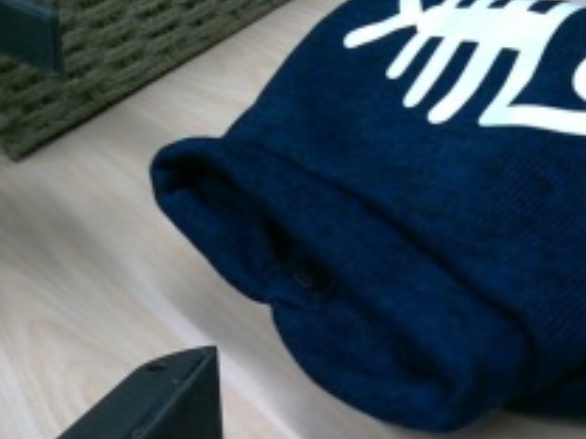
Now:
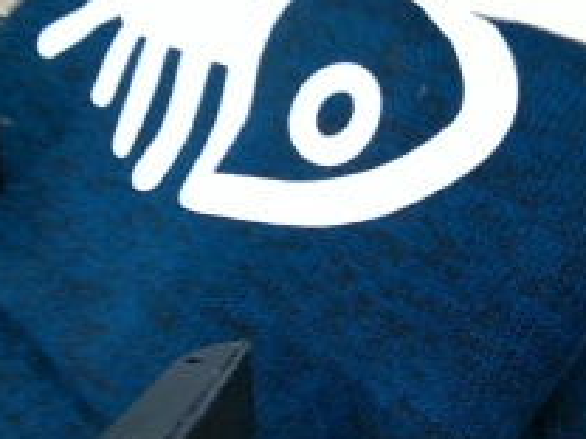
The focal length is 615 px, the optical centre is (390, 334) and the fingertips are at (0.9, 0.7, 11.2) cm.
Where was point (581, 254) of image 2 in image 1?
out of view
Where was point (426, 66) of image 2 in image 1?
out of view
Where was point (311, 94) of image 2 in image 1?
out of view
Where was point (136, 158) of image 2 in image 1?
[427, 106]
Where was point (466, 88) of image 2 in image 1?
out of view
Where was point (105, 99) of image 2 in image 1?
[396, 74]
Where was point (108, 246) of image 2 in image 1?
[410, 152]
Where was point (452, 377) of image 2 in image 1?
out of view
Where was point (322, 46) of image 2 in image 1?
out of view
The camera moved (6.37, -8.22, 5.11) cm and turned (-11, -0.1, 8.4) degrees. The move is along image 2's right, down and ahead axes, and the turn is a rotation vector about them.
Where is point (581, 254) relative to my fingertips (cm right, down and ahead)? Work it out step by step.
Same point in image 1: out of view, so can't triangulate
Depth ≈ 9.8 cm
Right of the camera = (x - centre x) × depth / focal length = (581 - 390) × 9.8 / 615 = 3.0 cm
Down from the camera = (y - centre y) × depth / focal length = (254 - 334) × 9.8 / 615 = -1.3 cm
Offset = (right, down, depth) - fingertips = (3.0, -1.3, 9.8) - (0.9, 0.7, 11.2) = (2.1, -2.0, -1.4) cm
Would closing now pinch that exact spot? no
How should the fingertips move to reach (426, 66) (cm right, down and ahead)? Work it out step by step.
Same point in image 1: out of view, so can't triangulate
Depth ≈ 11.4 cm
Right of the camera = (x - centre x) × depth / focal length = (426 - 390) × 11.4 / 615 = 0.7 cm
Down from the camera = (y - centre y) × depth / focal length = (66 - 334) × 11.4 / 615 = -5.0 cm
Offset = (right, down, depth) - fingertips = (0.7, -5.0, 11.4) - (0.9, 0.7, 11.2) = (-0.2, -5.7, 0.2) cm
Would closing now pinch that exact spot? no
